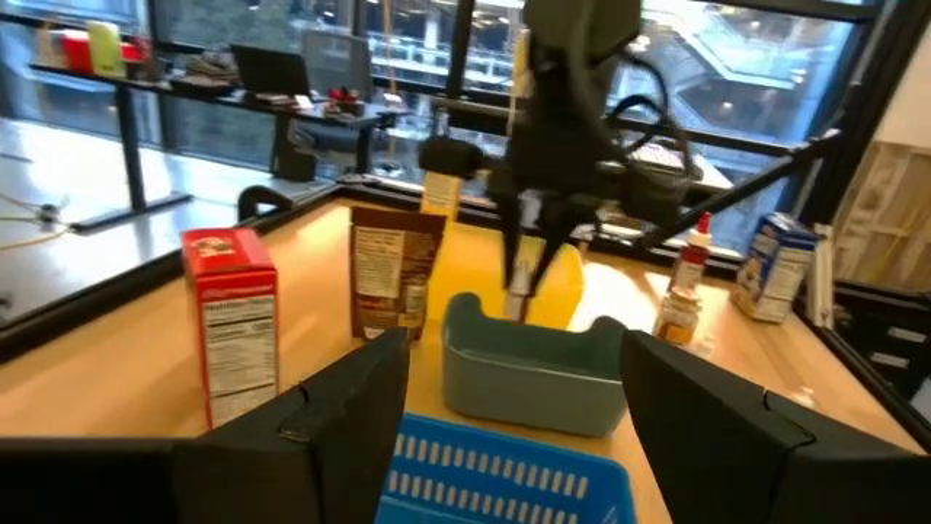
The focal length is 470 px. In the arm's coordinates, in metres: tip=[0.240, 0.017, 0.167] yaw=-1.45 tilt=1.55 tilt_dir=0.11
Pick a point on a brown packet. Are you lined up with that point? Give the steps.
Brown packet: pixel (396, 237)
Spot straight below the gripper: below the image
Offset right in the image ~ -0.059 m
Offset up in the image ~ 0.277 m
Image right, in the arm's axes = (cos(yaw), sin(yaw)) = (cos(-1.45), sin(-1.45)) = (0.121, -0.993)
Image up, in the arm's axes = (-sin(yaw), cos(yaw)) = (0.993, 0.121)
Move = offset right * image right + offset up * image up = -0.059 * (0.121, -0.993) + 0.277 * (0.993, 0.121) = (0.268, 0.092) m
New position = tip + move = (0.240, 0.017) + (0.268, 0.092) = (0.508, 0.109) m
Distance to move = sqrt(0.268**2 + 0.092**2) = 0.283 m
Lined up (within 0.02 m)? 0.283 >= 0.02, so no
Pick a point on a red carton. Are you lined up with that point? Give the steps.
Red carton: pixel (230, 268)
Spot straight below the gripper: below the image
Offset right in the image ~ -0.131 m
Offset up in the image ~ 0.141 m
Image right, in the arm's axes = (cos(yaw), sin(yaw)) = (cos(-1.45), sin(-1.45)) = (0.121, -0.993)
Image up, in the arm's axes = (-sin(yaw), cos(yaw)) = (0.993, 0.121)
Move = offset right * image right + offset up * image up = -0.131 * (0.121, -0.993) + 0.141 * (0.993, 0.121) = (0.124, 0.147) m
New position = tip + move = (0.240, 0.017) + (0.124, 0.147) = (0.364, 0.164) m
Distance to move = sqrt(0.124**2 + 0.147**2) = 0.192 m
Lined up (within 0.02 m)? 0.192 >= 0.02, so no
